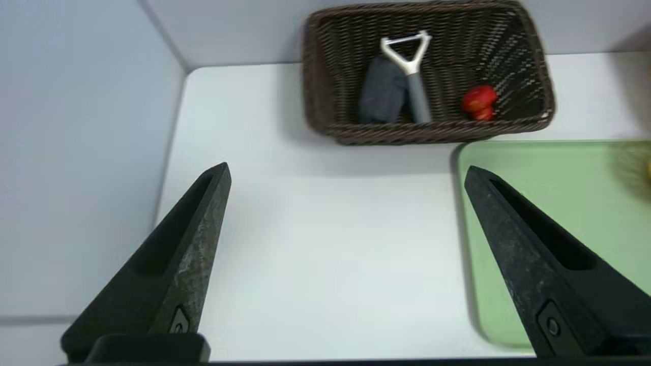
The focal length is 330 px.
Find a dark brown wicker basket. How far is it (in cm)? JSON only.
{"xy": [484, 51], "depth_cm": 48.0}
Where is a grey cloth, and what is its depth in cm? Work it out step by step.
Pixel: (385, 84)
Opposite edges: (363, 86), (404, 98)
Span in pixels = √((404 - 363)² + (98 - 86)²) = 43 px
Actual span ≈ 5.9 cm
Distance = focal length × actual span / span in pixels = 330 × 5.9 / 43 = 45.3 cm
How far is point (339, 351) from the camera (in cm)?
38.8
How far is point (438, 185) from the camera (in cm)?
45.5
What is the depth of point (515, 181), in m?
0.45
